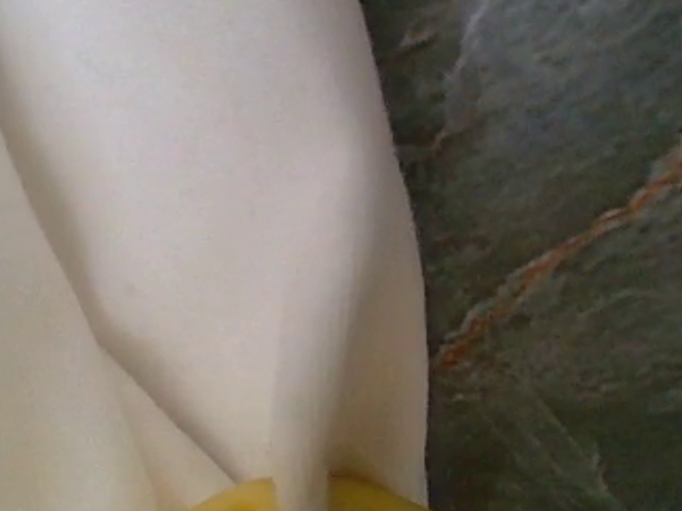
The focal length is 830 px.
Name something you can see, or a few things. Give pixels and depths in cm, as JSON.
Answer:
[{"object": "cloth", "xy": [53, 91], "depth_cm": 8.7}]

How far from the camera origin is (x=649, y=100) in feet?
0.20

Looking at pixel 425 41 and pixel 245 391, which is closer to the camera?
pixel 425 41

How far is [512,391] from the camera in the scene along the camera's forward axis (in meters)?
0.08

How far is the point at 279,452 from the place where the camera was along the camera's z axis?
0.09 metres

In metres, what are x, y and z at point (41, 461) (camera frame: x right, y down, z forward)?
(-0.040, 0.027, 0.109)

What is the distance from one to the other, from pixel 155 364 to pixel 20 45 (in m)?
0.04

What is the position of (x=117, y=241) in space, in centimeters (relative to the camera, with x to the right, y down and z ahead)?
(-2.5, -0.2, 9.3)

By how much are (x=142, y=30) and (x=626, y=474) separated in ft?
0.20

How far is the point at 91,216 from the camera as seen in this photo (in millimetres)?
93

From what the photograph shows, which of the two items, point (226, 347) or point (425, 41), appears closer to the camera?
point (425, 41)

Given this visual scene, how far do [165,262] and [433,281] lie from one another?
0.100 ft

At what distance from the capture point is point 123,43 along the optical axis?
3.13 inches

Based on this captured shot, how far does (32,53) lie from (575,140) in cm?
5.7

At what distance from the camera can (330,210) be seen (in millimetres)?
78

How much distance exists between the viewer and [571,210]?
68mm

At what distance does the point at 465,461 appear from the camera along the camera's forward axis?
0.286 ft
